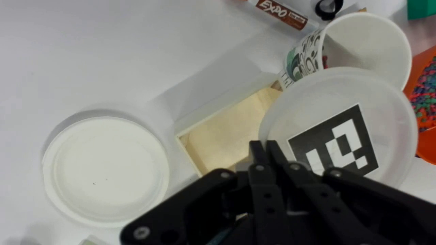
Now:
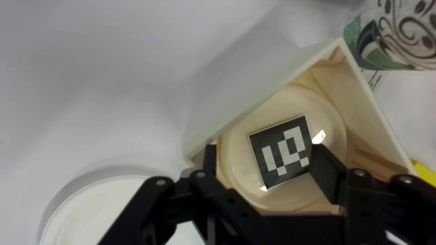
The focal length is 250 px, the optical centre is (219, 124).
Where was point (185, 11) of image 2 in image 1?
[183, 15]
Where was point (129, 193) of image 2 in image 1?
[116, 131]
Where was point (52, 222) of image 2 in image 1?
[59, 137]
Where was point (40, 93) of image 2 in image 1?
[69, 47]
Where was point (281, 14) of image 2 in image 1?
[248, 33]
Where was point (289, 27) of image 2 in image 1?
[252, 43]
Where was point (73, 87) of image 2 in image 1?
[93, 48]
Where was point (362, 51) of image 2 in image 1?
[293, 71]
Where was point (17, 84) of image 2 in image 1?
[55, 36]
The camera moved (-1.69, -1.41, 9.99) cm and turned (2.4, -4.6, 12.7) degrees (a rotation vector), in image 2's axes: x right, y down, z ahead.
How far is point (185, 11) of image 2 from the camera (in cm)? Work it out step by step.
Same point in image 1: (183, 15)
Lens distortion: small
Corrected for the turn = (183, 15) rotated by (-2.4, 4.6, -12.7) degrees = (182, 36)
Shift in y = 36 - 11 = 25 px
Pixels from centre = 36 - 124 = -88 px
Depth = (focal length * move down - pixels from centre * move ahead) / shift = (250 * (-1.41) - (-88) * 9.99) / 25 = (-352.5 - (-879.12)) / 25 = 526.62 / 25 = 21.1 cm
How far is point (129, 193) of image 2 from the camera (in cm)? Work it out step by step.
Same point in image 1: (116, 131)
Lens distortion: small
Corrected for the turn = (116, 131) rotated by (-2.4, 4.6, -12.7) degrees = (143, 161)
Shift in y = 161 - 193 = -32 px
Pixels from centre = 161 - 124 = 37 px
Depth = (focal length * move down - pixels from centre * move ahead) / shift = (250 * (-1.41) - 37 * 9.99) / (-32) = (-352.5 - 369.63) / (-32) = -722.13 / (-32) = 22.6 cm
